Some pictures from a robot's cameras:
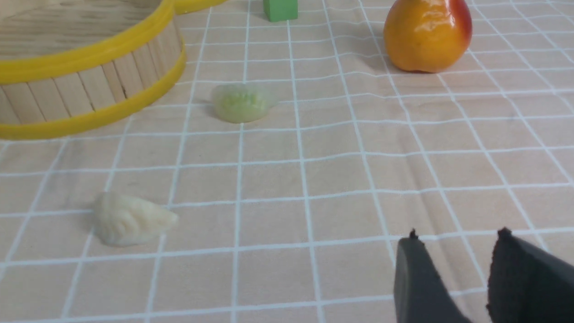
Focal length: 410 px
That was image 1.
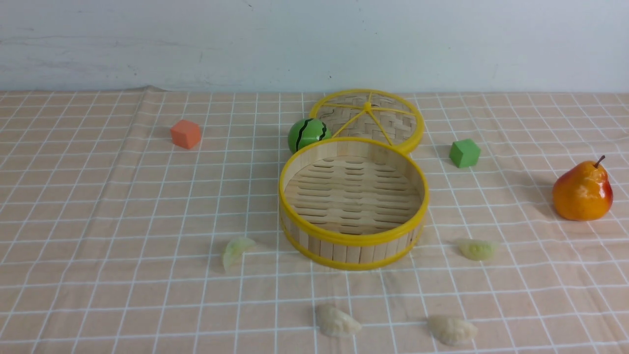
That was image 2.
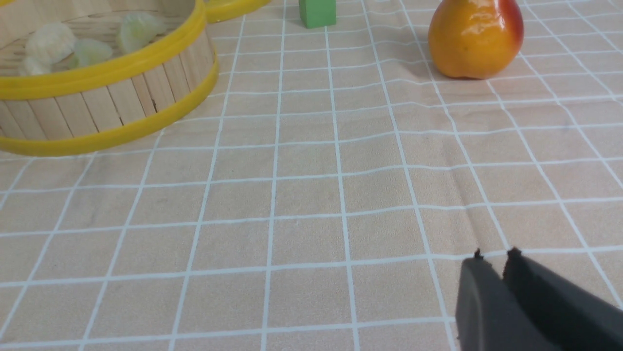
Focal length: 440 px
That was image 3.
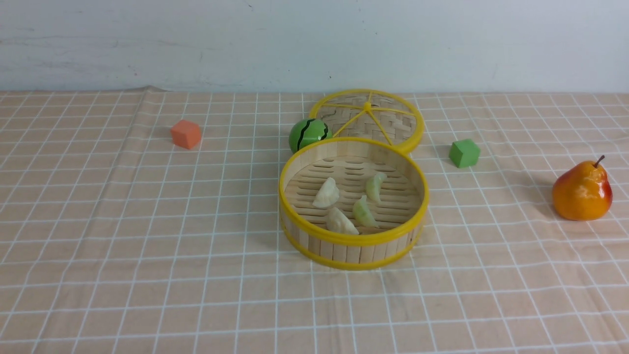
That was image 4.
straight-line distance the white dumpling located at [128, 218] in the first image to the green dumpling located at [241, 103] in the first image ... 14.0 cm
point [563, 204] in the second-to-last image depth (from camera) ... 29.4 cm
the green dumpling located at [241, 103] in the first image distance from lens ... 35.6 cm
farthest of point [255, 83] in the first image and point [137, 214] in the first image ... Point [255, 83] in the first image
